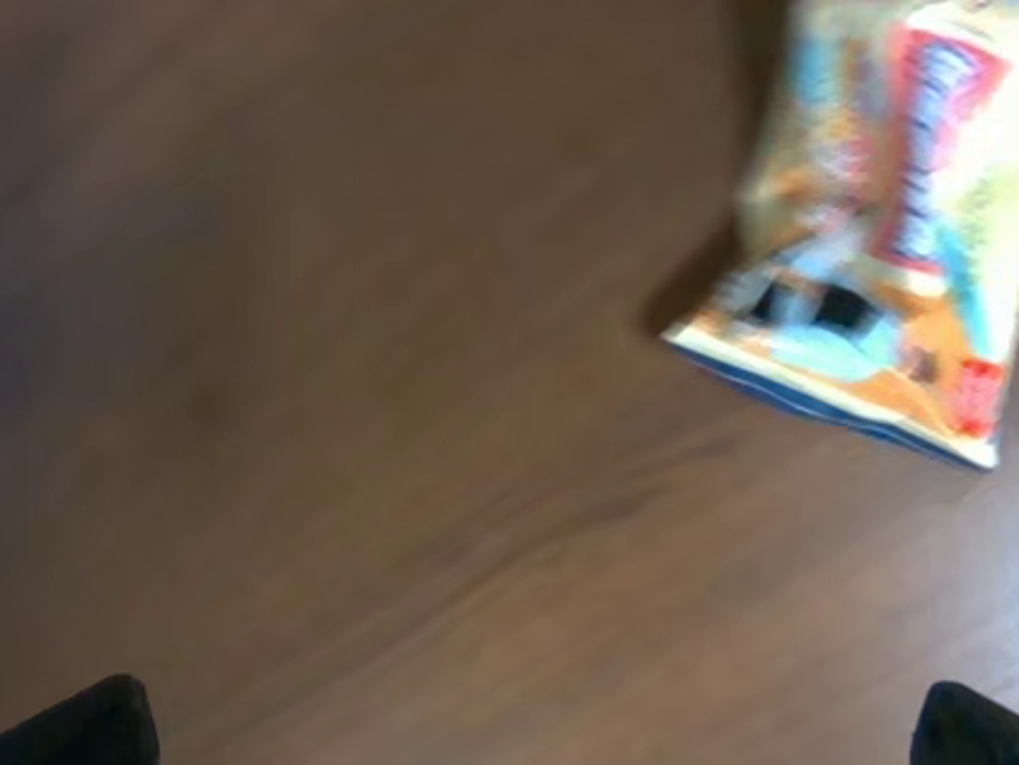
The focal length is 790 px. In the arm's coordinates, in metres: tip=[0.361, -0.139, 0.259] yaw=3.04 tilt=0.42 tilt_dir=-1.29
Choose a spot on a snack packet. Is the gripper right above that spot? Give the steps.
Snack packet: pixel (942, 93)
Going straight down, the gripper lands at: (630, 483)
Error right in the image ≈ 0.114 m
Error up in the image ≈ 0.150 m
Image right, in the arm's axes = (cos(yaw), sin(yaw)) = (cos(3.04), sin(3.04)) = (-0.995, 0.101)
Image up, in the arm's axes = (-sin(yaw), cos(yaw)) = (-0.101, -0.995)
Move = error right × image right + error up × image up = 0.114 × (-0.995, 0.101) + 0.150 × (-0.101, -0.995) = (-0.129, -0.138) m
New position = tip + move = (0.361, -0.139) + (-0.129, -0.138) = (0.232, -0.277) m
Length of the move = √((-0.129)² + (-0.138)²) = 0.189 m
Lined up (within 0.02 m)? 0.189 ≥ 0.02, so no
